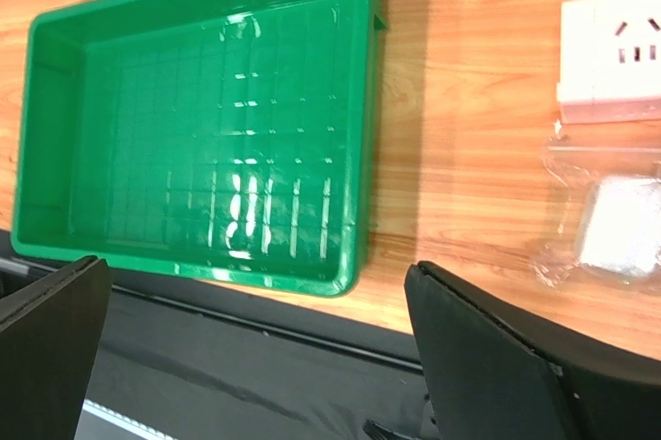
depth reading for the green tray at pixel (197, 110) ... 48.6 centimetres
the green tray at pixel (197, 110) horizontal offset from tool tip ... left 5.6 centimetres
